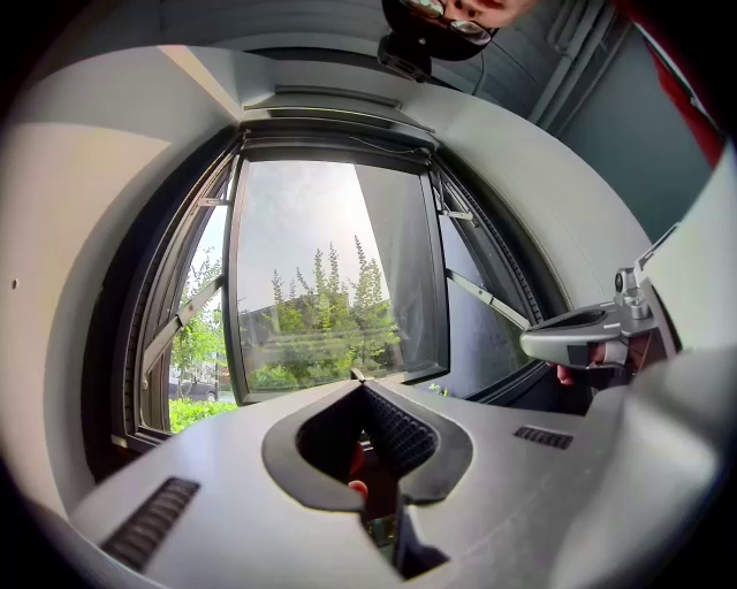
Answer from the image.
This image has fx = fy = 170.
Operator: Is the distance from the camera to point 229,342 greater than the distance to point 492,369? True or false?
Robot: False.
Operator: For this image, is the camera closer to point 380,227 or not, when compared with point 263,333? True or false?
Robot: False.
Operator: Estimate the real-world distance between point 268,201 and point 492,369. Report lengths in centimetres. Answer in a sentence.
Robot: I get 88.6 cm.
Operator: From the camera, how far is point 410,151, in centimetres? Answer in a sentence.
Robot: The depth is 51.7 cm.
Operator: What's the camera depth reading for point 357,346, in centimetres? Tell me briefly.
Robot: 51.6 cm, roughly.
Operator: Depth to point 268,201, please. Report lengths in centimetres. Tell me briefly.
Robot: 45.3 cm or so.
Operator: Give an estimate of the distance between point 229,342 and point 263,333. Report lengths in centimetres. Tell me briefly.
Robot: Best guess: 9.4 cm.
